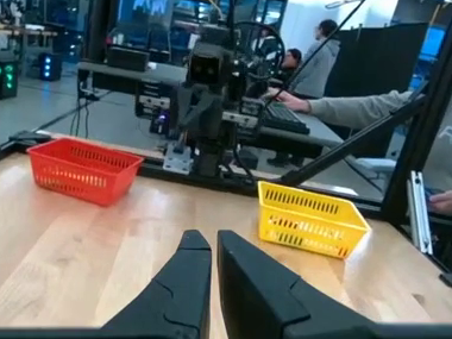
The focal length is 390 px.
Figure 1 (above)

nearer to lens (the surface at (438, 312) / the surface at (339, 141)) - The surface at (438, 312)
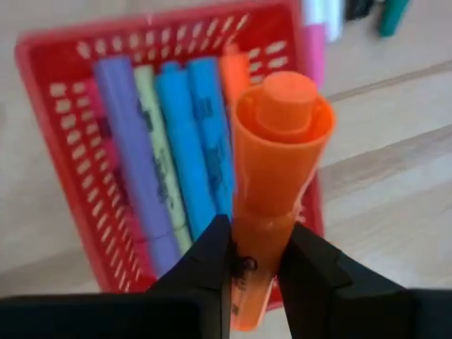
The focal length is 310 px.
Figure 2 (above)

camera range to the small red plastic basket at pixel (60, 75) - 13.1 cm
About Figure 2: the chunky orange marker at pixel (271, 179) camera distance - 6.0 cm
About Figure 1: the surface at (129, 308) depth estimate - 6.2 cm
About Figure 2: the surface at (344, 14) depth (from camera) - 19.5 cm
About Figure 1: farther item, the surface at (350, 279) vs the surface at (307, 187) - The surface at (307, 187)
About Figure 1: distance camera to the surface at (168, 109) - 55.1 cm
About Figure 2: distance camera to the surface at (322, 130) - 5.8 cm
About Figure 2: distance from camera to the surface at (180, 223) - 18.1 cm
